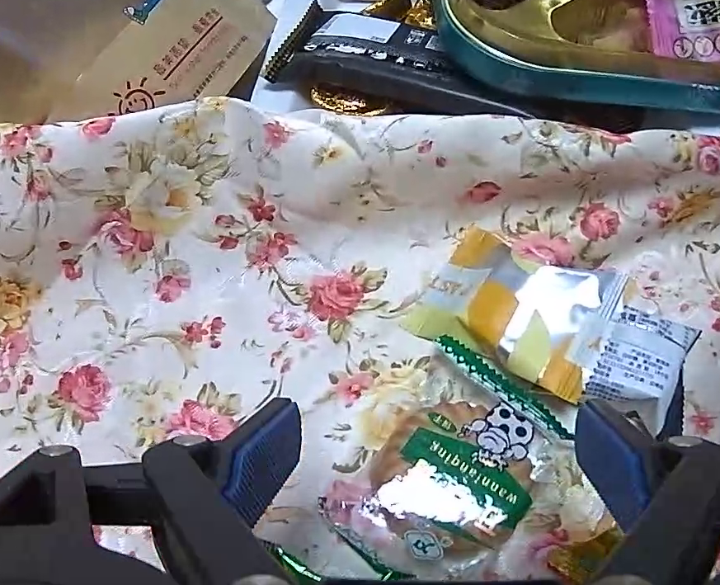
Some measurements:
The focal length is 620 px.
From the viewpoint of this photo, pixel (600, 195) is 0.233 m away.
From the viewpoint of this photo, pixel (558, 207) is 0.239 m away.
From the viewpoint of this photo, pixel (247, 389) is 0.225 m away.
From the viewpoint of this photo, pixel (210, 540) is 0.073 m away.
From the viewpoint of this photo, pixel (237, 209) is 0.239 m away.
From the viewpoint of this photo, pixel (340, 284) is 0.243 m away.
